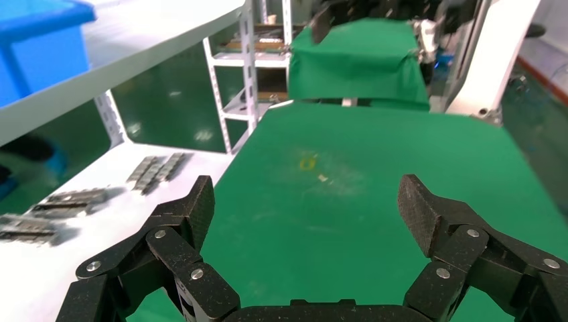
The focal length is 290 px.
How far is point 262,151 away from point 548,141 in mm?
2884

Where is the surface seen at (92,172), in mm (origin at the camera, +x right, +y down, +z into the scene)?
(-569, 22, 858)

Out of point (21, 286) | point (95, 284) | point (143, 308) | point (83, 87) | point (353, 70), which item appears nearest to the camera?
point (95, 284)

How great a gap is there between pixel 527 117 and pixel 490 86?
1.42m

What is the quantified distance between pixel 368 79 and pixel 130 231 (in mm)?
1176

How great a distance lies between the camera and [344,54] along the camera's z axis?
1.33 metres

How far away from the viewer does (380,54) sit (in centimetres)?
130.5

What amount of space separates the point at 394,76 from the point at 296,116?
781mm

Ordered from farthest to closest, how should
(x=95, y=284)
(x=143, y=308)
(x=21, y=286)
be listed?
(x=21, y=286) → (x=143, y=308) → (x=95, y=284)

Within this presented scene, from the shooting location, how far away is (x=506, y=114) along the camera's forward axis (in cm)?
281.8

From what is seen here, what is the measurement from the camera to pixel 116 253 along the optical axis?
9.8 centimetres

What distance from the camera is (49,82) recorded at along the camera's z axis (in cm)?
25.1

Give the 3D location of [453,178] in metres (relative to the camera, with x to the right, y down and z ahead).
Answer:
(0.335, 0.028, 0.574)

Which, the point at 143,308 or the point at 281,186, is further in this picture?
the point at 281,186

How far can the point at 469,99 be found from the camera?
1.87 meters

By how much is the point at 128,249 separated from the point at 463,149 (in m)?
0.72

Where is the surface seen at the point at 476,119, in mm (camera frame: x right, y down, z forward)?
(503, -118, 759)

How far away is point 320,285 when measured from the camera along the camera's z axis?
0.40 m

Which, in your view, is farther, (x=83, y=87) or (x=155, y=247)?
(x=83, y=87)

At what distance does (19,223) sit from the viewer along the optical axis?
26.33 inches

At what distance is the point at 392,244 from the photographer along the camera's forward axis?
45.3cm

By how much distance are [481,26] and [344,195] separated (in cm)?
173.9
